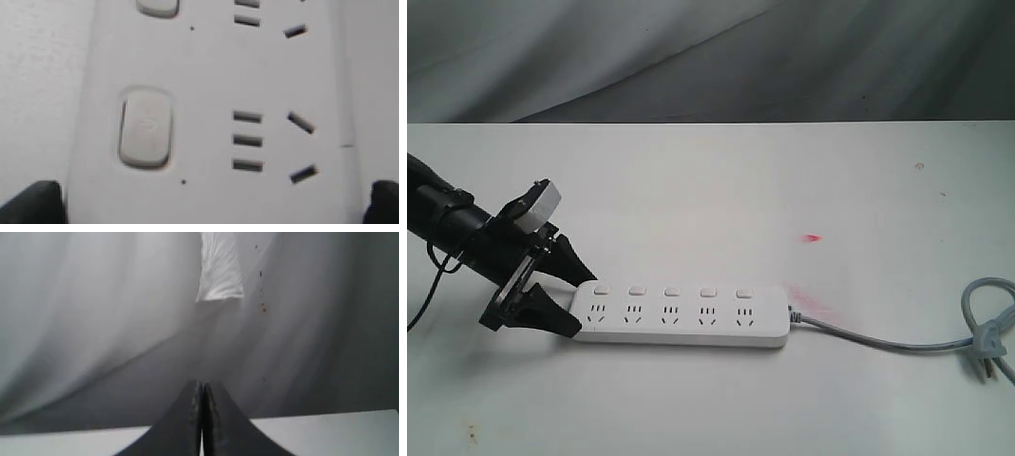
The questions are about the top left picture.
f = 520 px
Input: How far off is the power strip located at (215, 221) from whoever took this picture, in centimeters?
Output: around 11.6 cm
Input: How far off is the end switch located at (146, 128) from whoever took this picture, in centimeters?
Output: around 12.3 cm
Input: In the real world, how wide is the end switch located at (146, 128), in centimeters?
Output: around 1.2 cm
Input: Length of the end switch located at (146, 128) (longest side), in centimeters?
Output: around 2.0 cm
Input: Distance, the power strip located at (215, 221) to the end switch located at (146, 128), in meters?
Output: around 0.027 m
